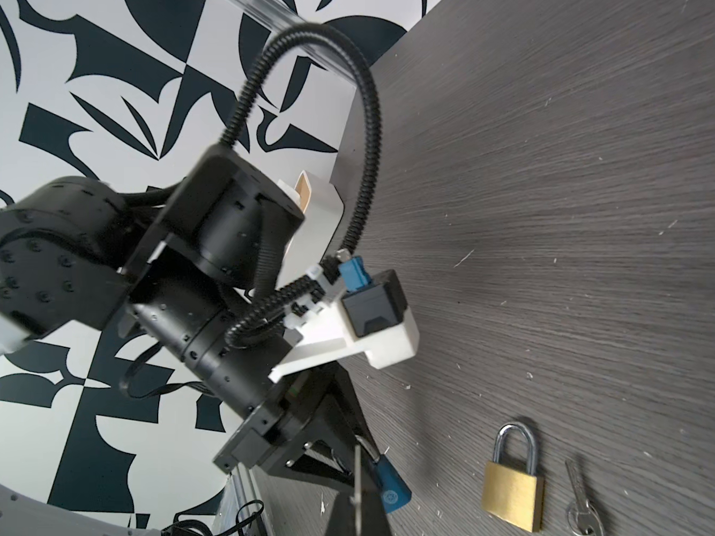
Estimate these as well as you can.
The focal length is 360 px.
**Question:** What's the depth of the small silver key in this frame? Use a full sentence.
**Answer:** The camera is separated from the small silver key by 17.8 centimetres.

**Question:** What's the actual width across the brass padlock? Use a full sentence.
**Answer:** Measured across, the brass padlock comes to 3.4 centimetres.

**Question:** Range to the brass padlock? Use a full sentence.
**Answer:** In camera coordinates, the brass padlock has a depth of 20.4 centimetres.

